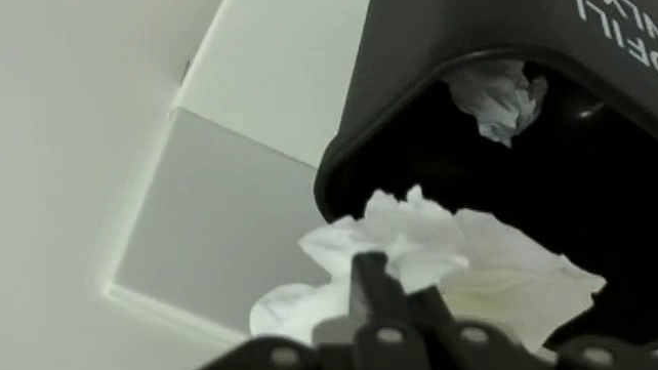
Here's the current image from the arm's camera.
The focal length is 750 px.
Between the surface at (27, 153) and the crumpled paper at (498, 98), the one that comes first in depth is the crumpled paper at (498, 98).
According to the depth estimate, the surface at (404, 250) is 17.0 cm from the camera.
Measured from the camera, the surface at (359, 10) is 43.7 cm away.
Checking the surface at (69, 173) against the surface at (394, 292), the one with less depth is the surface at (394, 292).
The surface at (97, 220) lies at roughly 43.0 cm from the camera.
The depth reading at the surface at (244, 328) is 42.4 cm.
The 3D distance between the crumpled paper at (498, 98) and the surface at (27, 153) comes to 26.6 cm.
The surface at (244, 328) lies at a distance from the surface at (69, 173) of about 14.0 cm.
